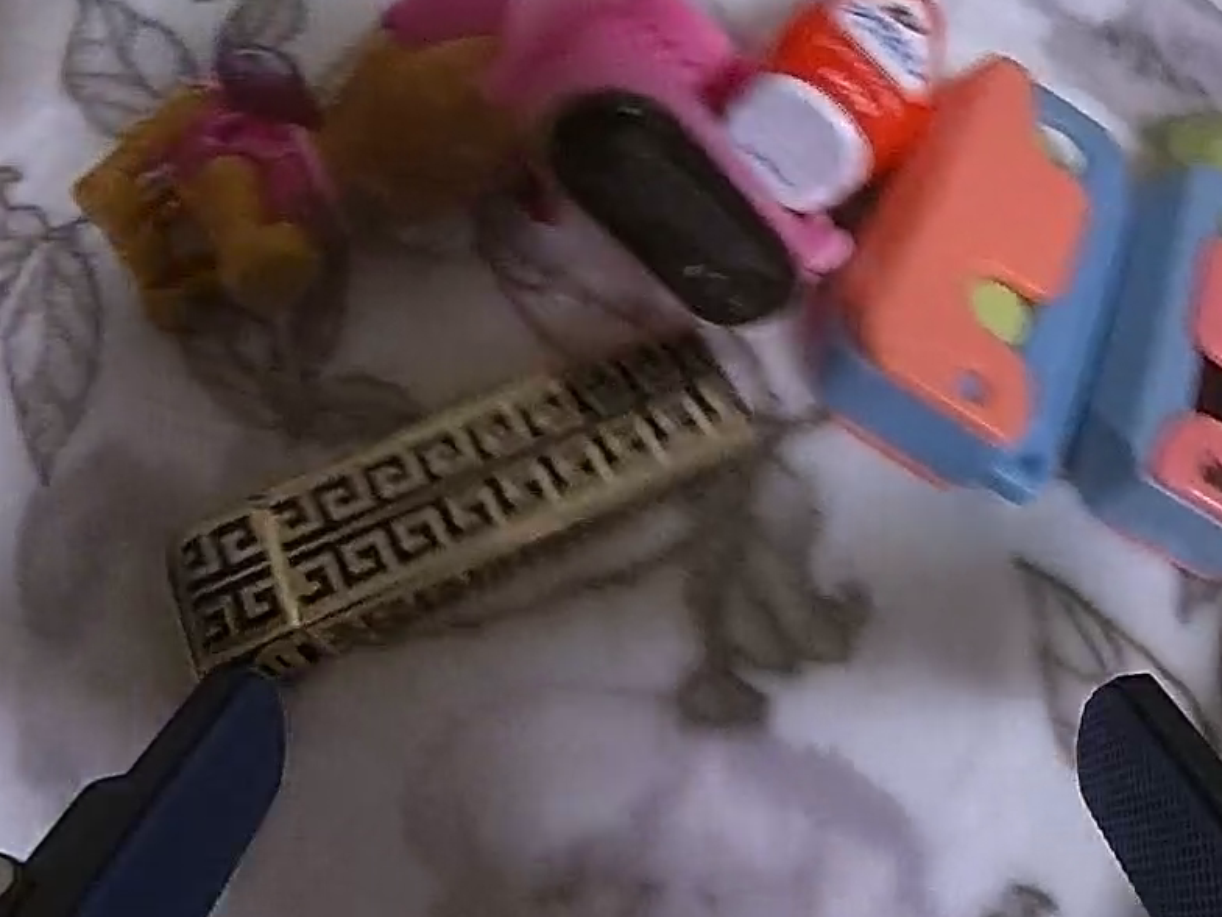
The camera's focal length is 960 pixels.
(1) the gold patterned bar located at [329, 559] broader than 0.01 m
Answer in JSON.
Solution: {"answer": true}
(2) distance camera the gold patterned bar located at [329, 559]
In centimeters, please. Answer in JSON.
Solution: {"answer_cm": 11.7}
